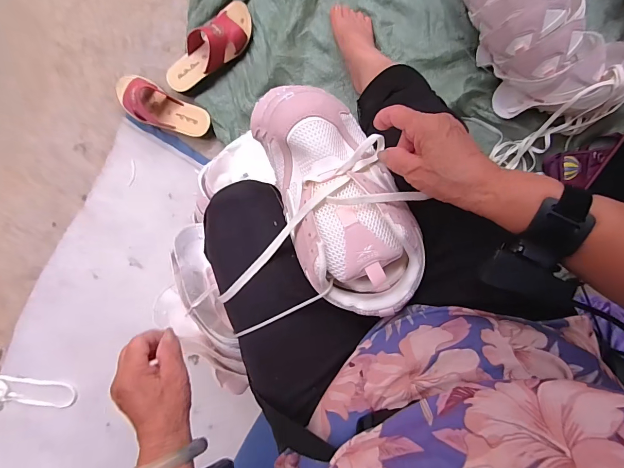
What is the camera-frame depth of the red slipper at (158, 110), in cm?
75.9
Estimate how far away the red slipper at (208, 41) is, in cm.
74.3
